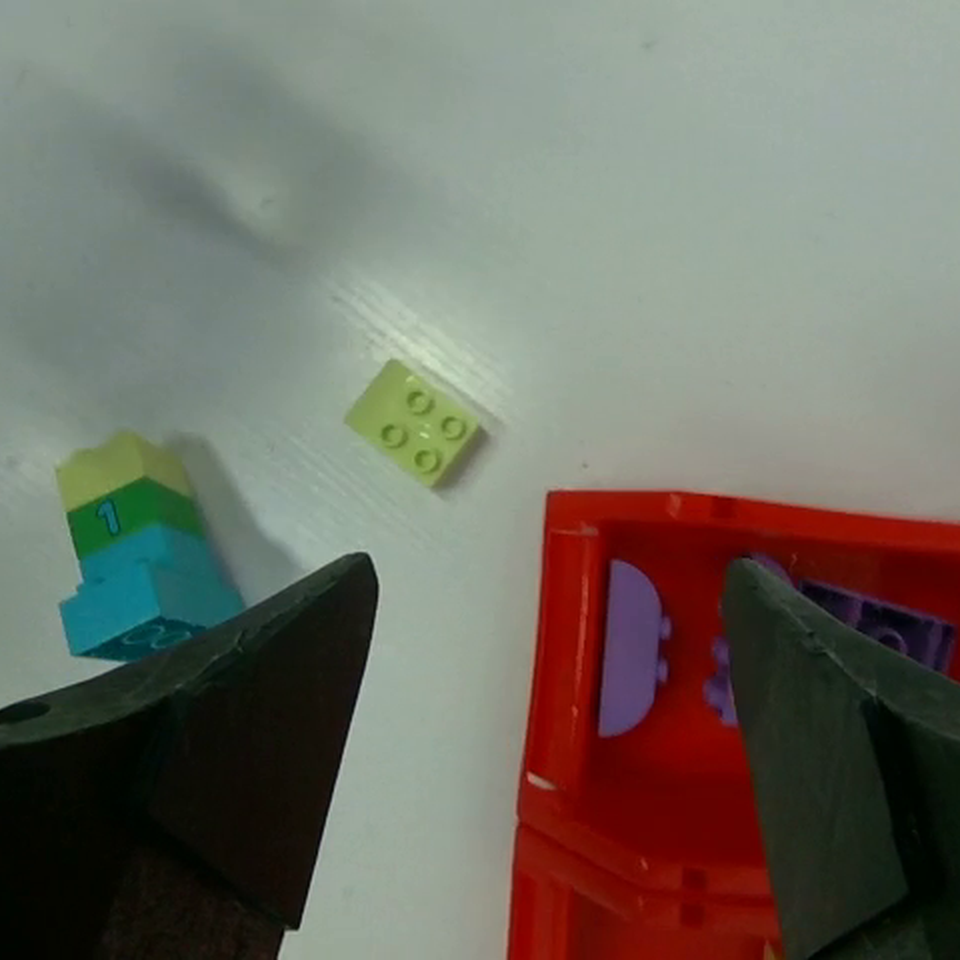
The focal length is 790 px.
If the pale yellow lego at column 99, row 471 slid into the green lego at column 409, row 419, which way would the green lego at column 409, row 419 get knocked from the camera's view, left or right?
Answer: Right
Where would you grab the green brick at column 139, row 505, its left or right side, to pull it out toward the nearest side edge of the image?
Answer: Left
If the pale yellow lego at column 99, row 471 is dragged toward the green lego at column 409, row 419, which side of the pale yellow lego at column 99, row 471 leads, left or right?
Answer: Right
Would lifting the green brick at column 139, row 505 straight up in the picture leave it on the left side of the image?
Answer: Yes
